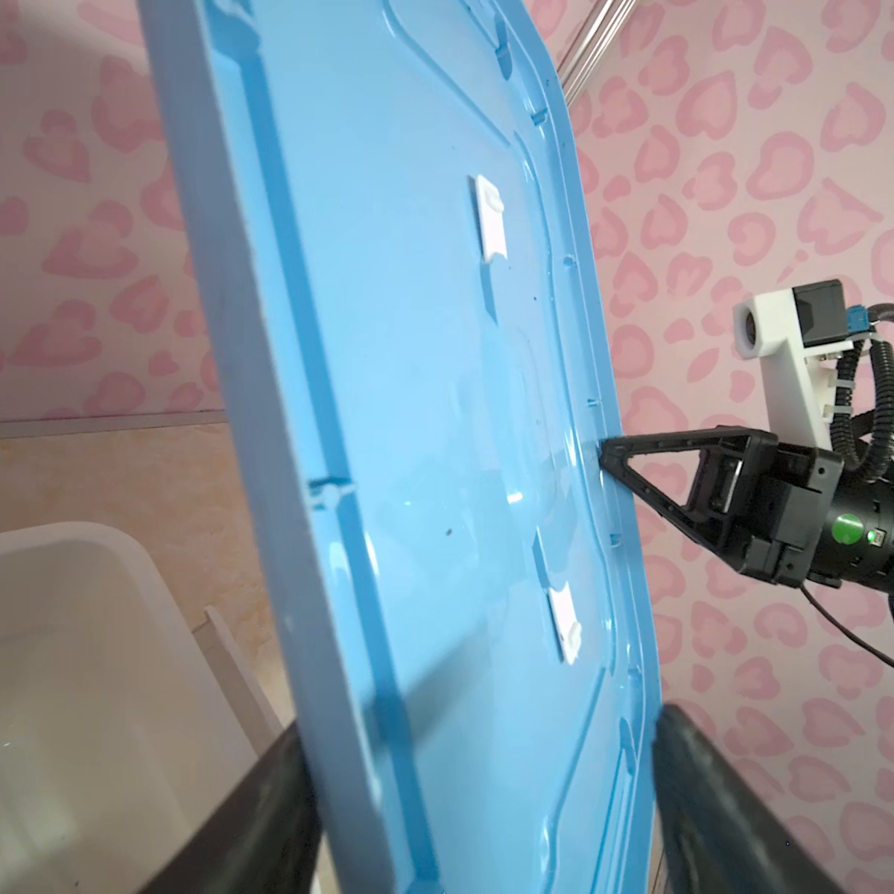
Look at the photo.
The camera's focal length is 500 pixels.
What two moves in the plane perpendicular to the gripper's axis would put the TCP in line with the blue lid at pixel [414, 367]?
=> It's 15 mm left and 52 mm up in the gripper's frame.
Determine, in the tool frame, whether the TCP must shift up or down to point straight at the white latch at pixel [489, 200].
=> It's up in the gripper's frame.
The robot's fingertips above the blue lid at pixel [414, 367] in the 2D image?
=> No.
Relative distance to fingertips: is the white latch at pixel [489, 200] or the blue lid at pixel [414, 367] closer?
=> The answer is the blue lid.
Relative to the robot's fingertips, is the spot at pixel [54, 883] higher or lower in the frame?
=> In the frame, the spot at pixel [54, 883] appears lower than the robot's fingertips.
